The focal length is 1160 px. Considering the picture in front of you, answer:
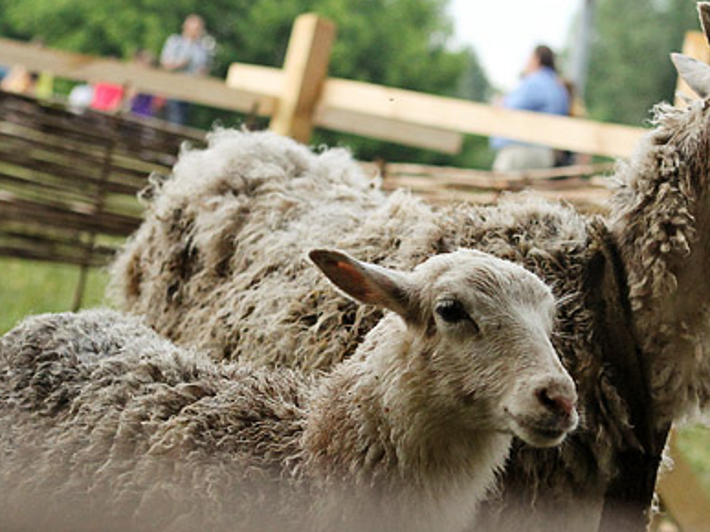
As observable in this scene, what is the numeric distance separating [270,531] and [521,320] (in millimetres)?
761

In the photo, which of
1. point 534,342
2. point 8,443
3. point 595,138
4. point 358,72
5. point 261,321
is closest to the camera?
point 534,342

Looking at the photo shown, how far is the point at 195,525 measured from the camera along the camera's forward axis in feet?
8.78

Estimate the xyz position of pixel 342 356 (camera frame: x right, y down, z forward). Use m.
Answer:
(-0.04, 0.26, 3.37)

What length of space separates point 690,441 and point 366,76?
145 feet

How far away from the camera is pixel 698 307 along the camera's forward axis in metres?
3.16

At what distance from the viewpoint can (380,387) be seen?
111 inches

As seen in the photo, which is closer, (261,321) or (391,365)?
(391,365)

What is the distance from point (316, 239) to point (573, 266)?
959mm

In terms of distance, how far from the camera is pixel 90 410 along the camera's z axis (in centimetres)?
307

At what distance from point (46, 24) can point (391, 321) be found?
44.4m

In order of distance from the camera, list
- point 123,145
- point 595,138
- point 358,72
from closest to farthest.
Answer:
point 595,138 → point 123,145 → point 358,72

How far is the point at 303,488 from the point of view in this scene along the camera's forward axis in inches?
110

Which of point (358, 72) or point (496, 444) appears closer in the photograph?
point (496, 444)

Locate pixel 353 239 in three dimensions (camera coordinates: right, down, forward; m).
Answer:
(0.00, -0.08, 3.63)

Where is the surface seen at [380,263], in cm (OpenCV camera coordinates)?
(8, -1, 346)

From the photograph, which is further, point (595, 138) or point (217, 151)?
point (595, 138)

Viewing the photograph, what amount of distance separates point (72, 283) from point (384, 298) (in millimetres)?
8418

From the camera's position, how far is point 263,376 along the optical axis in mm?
3159

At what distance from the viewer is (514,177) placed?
8.01 meters

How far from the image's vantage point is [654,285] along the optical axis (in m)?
3.13

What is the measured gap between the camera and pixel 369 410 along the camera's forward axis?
2.82m

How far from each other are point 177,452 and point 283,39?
156ft
